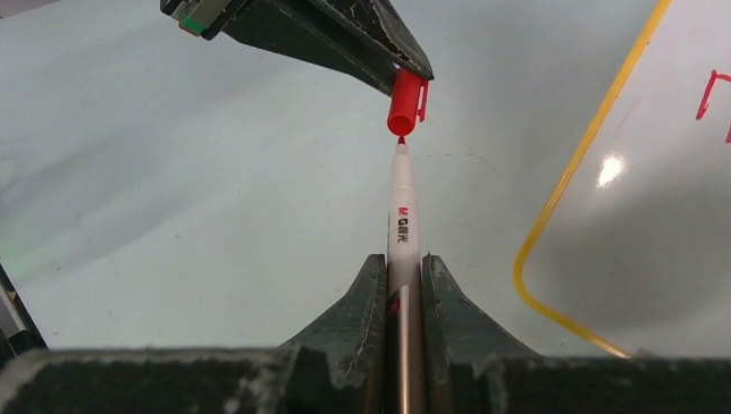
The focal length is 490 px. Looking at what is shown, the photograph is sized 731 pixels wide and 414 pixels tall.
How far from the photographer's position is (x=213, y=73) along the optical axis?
43.2 cm

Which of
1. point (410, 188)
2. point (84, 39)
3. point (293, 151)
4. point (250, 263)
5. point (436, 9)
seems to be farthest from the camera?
point (436, 9)

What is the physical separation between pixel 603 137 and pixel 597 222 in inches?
1.96

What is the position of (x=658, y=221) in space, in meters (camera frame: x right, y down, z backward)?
(0.167, 0.008, -0.263)

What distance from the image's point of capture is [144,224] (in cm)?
34.5

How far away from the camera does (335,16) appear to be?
0.578 ft

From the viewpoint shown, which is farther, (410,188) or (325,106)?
(325,106)

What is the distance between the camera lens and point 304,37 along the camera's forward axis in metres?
0.183

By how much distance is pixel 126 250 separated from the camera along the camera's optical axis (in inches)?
13.14

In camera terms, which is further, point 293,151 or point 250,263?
point 293,151

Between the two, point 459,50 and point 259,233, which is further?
point 459,50

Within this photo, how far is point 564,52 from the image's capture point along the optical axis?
1.550ft

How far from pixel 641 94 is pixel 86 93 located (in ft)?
1.339

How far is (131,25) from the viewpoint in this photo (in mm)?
464

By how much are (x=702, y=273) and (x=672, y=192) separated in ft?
0.161

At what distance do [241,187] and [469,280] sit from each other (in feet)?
0.581

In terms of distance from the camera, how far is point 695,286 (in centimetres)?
25.9

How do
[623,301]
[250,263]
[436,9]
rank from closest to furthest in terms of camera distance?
1. [623,301]
2. [250,263]
3. [436,9]

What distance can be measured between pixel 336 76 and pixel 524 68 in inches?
7.06

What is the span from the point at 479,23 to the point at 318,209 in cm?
27.7

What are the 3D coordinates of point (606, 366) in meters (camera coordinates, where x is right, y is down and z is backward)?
(0.017, 0.011, -0.033)

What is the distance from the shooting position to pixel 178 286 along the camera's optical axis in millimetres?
320

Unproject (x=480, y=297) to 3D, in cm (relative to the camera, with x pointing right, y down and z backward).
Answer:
(7.8, 6.1, -32.2)
